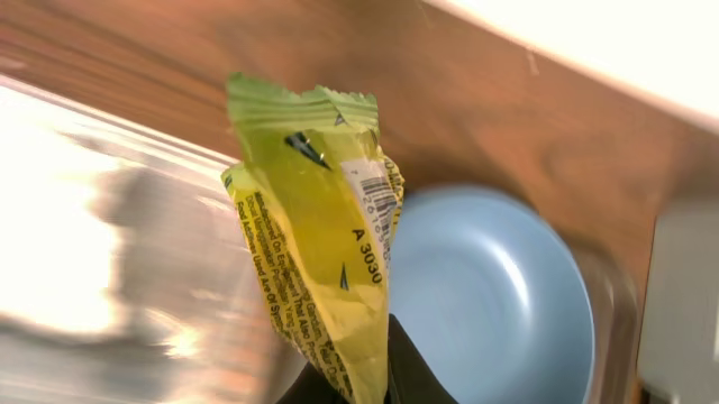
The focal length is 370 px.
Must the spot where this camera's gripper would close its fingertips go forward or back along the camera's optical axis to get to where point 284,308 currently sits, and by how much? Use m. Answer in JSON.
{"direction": "back", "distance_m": 0.029}

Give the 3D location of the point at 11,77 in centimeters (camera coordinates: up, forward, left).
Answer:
(8.0, 23.1, 22.3)

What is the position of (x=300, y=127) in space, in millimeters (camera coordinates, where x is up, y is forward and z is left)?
(15, 71, 12)

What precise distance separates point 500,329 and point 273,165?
0.28m

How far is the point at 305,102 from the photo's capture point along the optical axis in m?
0.07

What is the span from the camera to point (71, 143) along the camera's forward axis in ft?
0.77

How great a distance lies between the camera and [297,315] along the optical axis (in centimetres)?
6.4

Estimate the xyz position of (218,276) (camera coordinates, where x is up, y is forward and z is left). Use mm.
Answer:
(-50, 248, 98)

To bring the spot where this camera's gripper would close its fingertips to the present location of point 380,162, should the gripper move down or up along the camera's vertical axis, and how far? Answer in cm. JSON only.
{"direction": "up", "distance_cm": 4.2}

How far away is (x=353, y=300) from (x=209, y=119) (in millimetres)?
236

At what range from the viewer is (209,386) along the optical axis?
24.3 cm

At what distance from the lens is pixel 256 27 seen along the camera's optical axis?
0.888ft

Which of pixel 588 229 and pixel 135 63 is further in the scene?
pixel 588 229

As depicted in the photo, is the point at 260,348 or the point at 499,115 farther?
the point at 499,115

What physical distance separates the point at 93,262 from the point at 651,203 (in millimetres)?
469

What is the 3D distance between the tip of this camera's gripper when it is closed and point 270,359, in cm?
18.7

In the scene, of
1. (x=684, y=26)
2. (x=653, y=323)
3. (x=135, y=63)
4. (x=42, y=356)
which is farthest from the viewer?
(x=653, y=323)

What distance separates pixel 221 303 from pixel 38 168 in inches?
5.62

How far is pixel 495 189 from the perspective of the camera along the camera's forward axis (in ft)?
1.02

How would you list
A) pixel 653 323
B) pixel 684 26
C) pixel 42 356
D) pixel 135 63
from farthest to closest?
pixel 653 323 → pixel 684 26 → pixel 135 63 → pixel 42 356

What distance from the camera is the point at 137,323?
0.23m

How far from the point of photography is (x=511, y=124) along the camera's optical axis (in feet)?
1.04

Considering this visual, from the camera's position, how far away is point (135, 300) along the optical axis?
0.770 feet

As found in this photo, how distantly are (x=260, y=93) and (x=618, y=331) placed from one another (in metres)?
0.38

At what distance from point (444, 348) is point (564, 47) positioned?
11.43 inches

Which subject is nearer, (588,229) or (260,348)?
(260,348)

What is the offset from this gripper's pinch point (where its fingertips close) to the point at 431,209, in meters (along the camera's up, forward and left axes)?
(0.029, 0.175, -0.052)
